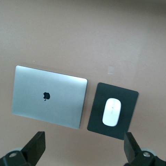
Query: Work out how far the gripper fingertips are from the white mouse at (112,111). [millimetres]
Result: 381
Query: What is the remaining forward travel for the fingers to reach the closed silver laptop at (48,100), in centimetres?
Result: 38.4
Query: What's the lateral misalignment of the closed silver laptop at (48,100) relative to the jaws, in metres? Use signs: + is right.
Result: -0.173
